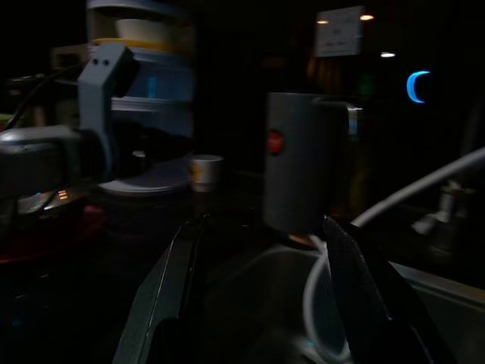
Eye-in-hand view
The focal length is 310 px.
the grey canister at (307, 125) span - 0.24m
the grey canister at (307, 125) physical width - 0.11m
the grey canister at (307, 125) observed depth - 0.48m
